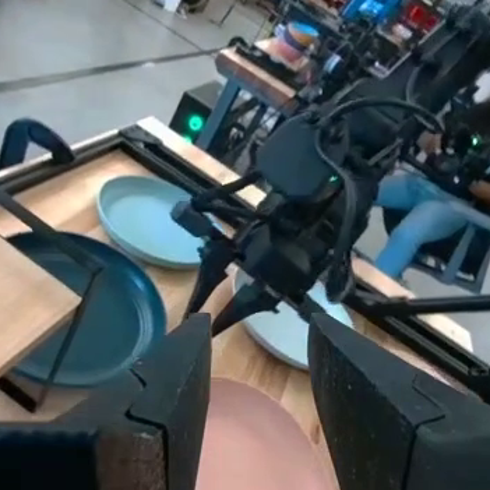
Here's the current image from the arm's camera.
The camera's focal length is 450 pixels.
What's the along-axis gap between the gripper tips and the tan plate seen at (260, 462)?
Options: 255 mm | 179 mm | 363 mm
255 mm
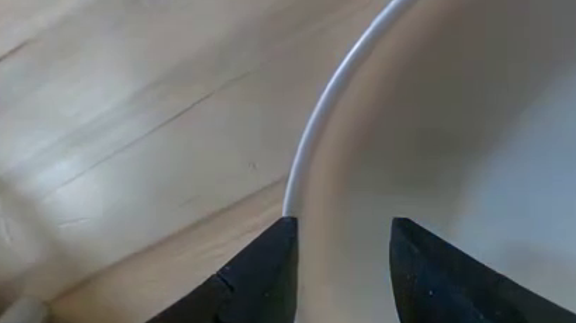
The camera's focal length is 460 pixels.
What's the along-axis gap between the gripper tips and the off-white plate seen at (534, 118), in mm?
11 mm.
